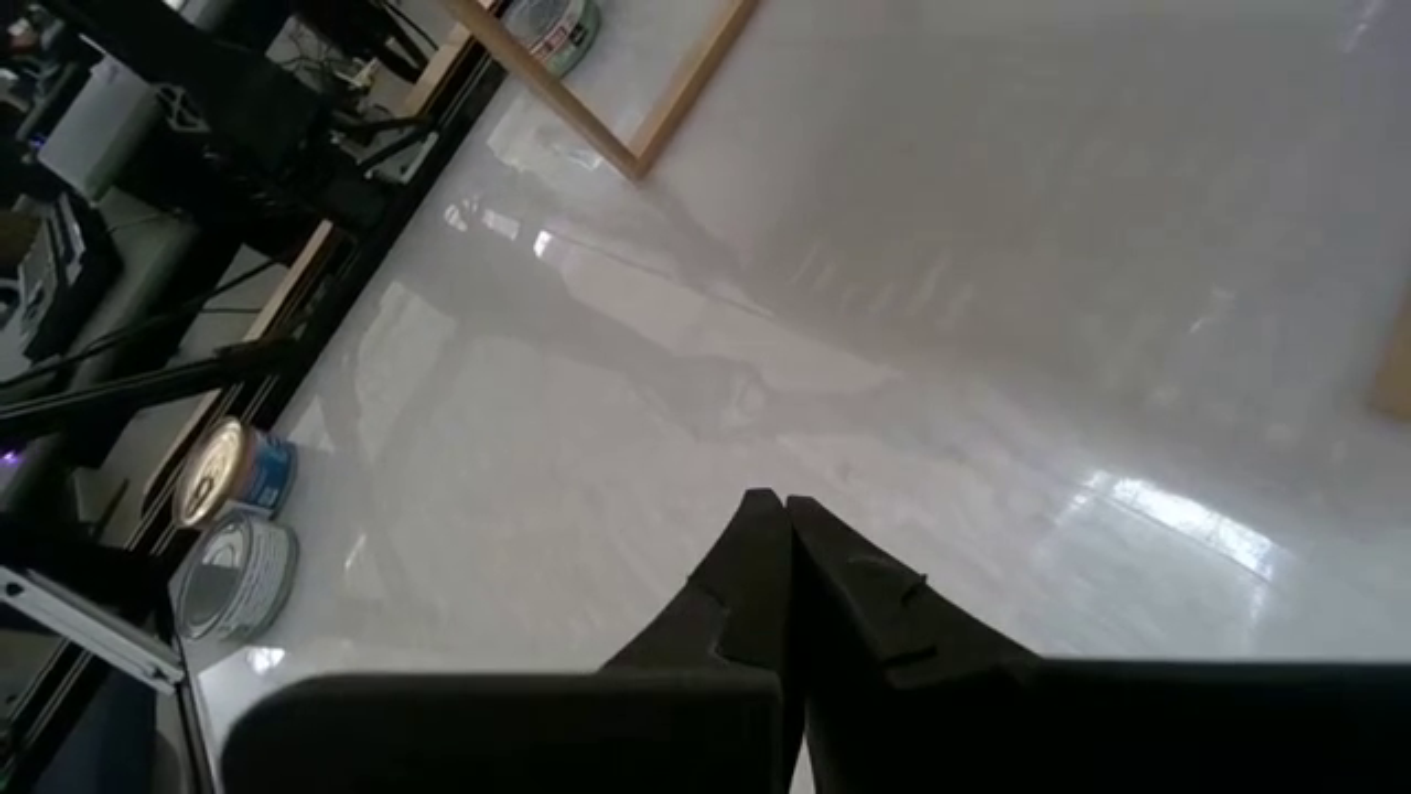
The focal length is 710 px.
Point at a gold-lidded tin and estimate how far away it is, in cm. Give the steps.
Position in the image: (237, 475)
Edges: (219, 517), (257, 430)
Apparent size = √((257 - 219)² + (517 - 430)²) = 95 px
Actual size ≈ 6.6 cm
Depth = focal length × actual size / apparent size = 710 × 6.6 / 95 = 49.3 cm
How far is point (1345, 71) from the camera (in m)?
0.24
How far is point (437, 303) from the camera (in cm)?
52.3
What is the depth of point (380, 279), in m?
0.59
